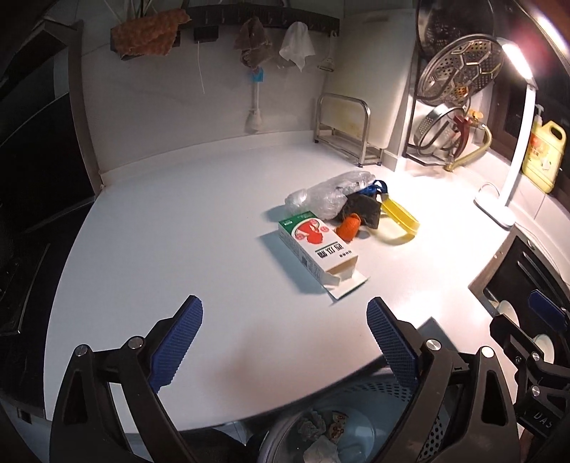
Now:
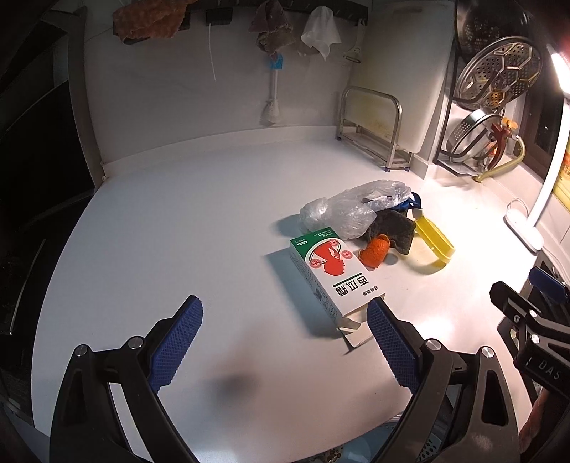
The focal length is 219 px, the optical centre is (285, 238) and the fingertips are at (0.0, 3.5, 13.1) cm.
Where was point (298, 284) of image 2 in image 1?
[287, 256]
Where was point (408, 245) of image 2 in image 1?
[376, 220]
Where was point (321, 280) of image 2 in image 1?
[305, 248]
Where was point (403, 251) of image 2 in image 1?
[373, 226]
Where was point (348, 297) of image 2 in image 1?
[328, 258]
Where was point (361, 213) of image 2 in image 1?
[333, 197]
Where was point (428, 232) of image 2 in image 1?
[394, 211]
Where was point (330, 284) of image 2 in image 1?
[312, 250]
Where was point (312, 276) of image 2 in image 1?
[298, 246]
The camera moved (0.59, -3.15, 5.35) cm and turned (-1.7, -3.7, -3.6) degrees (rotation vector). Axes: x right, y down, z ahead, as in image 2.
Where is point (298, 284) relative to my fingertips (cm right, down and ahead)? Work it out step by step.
Match in image 1: (287, 256)
Lens distortion: small
Without the rotation = (287, 256) rotated by (1.7, 3.7, 3.6) degrees = (300, 250)
Shift in y = 250 - 284 = -34 px
Pixels from centre = 250 - 238 = 12 px
Depth = (focal length * move down - pixels from centre * move ahead) / shift = (219 * (-3.15) - 12 * 5.35) / (-34) = (-689.85 - 64.2) / (-34) = -754.05 / (-34) = 22.2 cm
Right of the camera = (x - centre x) * depth / focal length = (298 - 285) * 22.2 / 219 = 1.3 cm
Down from the camera = (y - centre y) * depth / focal length = (284 - 238) * 22.2 / 219 = 4.7 cm
Offset = (right, down, depth) - fingertips = (1.3, 4.7, 22.2) - (0.0, 3.5, 13.1) = (1.3, 1.2, 9.1) cm
If I closed now, would that point be between the fingertips? no
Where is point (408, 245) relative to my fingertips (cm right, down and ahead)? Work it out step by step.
Match in image 1: (376, 220)
Lens distortion: large, but it has little effect on this depth
Without the rotation = (376, 220) rotated by (1.7, 3.7, 3.6) degrees = (395, 219)
Shift in y = 219 - 245 = -26 px
Pixels from centre = 219 - 238 = -19 px
Depth = (focal length * move down - pixels from centre * move ahead) / shift = (219 * (-3.15) - (-19) * 5.35) / (-26) = (-689.85 - (-101.65)) / (-26) = -588.2 / (-26) = 22.6 cm
Right of the camera ~ 14.3 cm
Down from the camera ~ 0.8 cm
Offset = (right, down, depth) - fingertips = (14.3, 0.8, 22.6) - (0.0, 3.5, 13.1) = (14.3, -2.7, 9.5) cm
If I closed now, would that point be between the fingertips? no
